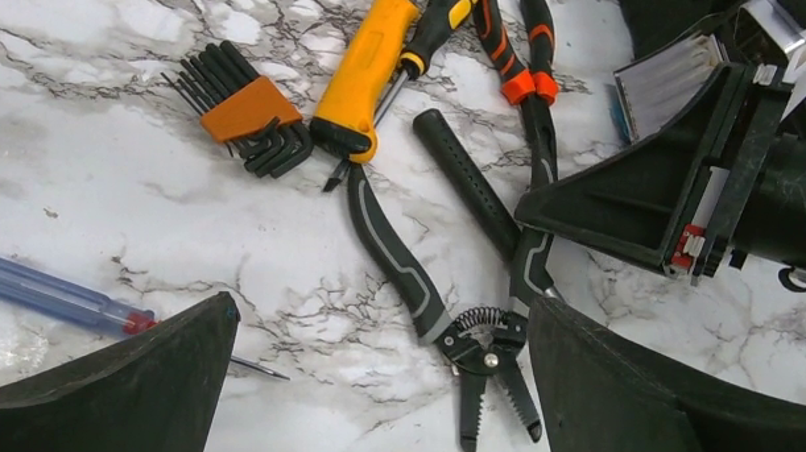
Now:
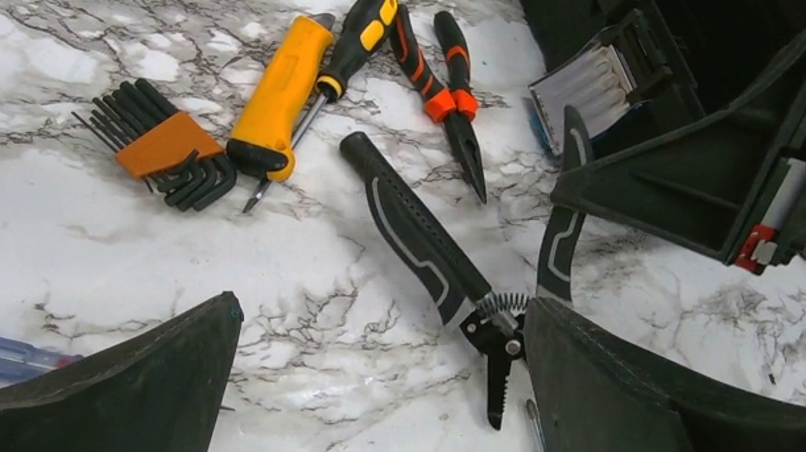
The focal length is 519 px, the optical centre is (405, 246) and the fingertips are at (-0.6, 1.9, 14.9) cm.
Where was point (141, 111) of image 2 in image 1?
[225, 74]
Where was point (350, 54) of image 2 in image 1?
[435, 32]
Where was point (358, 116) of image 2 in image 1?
[434, 92]
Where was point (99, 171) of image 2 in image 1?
[178, 131]
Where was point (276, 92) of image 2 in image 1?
[361, 70]
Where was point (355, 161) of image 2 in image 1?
[427, 140]
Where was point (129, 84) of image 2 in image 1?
[215, 47]
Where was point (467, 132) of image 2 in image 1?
[545, 118]
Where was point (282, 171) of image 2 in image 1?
[365, 154]
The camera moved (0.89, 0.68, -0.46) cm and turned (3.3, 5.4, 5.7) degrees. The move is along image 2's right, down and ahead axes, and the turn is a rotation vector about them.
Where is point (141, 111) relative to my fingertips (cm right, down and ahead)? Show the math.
Match in image 1: (225, 74)
Lens distortion: small, but the shift is too small to rely on once the turn is undone
Depth: about 26.4 cm
Right of the camera: about -13.6 cm
Down from the camera: about -6.9 cm
Offset = (right, down, depth) - fingertips = (-13.6, -6.9, 26.4) - (-0.6, 1.9, 14.9) = (-13.0, -8.8, 11.5) cm
Between the fingers? no
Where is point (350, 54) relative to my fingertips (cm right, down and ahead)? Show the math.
Match in image 1: (435, 32)
Lens distortion: small, but the shift is too small to rely on once the turn is undone
Depth: about 32.8 cm
Right of the camera = (x - centre x) * depth / focal length = (350 - 405) * 32.8 / 519 = -3.5 cm
Down from the camera = (y - centre y) * depth / focal length = (54 - 246) * 32.8 / 519 = -12.1 cm
Offset = (right, down, depth) - fingertips = (-3.5, -12.1, 32.8) - (-0.6, 1.9, 14.9) = (-2.9, -14.0, 17.9) cm
Between the fingers? no
